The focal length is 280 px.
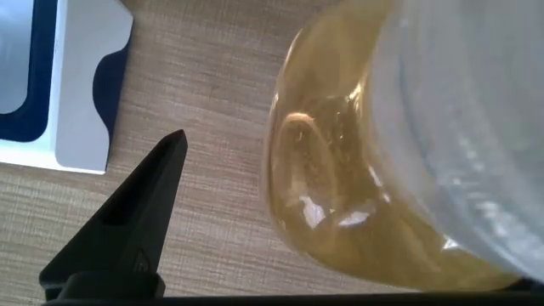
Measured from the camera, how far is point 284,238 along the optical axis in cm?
19.9

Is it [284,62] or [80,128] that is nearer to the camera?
[80,128]

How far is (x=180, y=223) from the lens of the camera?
7.68 inches

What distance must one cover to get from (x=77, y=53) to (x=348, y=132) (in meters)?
0.171

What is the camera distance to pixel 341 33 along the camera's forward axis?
0.677ft

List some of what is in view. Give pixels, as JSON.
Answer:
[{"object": "bottle", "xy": [365, 170]}]

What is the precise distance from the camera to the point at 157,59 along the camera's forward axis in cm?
20.2

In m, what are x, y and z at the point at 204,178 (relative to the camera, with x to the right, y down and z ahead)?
(-0.048, 0.020, 0.198)

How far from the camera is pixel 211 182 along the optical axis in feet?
0.652

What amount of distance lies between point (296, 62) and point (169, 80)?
0.093 metres

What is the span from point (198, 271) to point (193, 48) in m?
0.160

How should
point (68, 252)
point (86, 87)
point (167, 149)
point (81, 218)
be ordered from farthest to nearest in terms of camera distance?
point (81, 218)
point (86, 87)
point (167, 149)
point (68, 252)

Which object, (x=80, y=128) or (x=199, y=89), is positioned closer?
(x=80, y=128)

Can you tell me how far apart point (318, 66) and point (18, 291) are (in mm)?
257

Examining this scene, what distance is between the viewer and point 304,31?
0.209 metres

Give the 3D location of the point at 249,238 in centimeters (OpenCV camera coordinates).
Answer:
(-1.6, 6.2, 19.8)

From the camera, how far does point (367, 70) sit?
0.205m

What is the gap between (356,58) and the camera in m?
0.205
